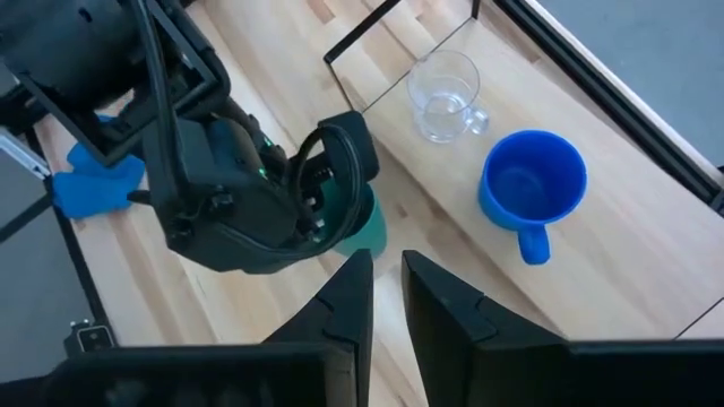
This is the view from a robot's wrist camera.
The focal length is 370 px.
Q: Does the end effector need a leftward or rightward shift to align with the pale shelf board at <617, 271>?
A: right
Q: Still short of the pale shelf board at <617, 271> after the jaws advance 50cm straight ahead?
A: no
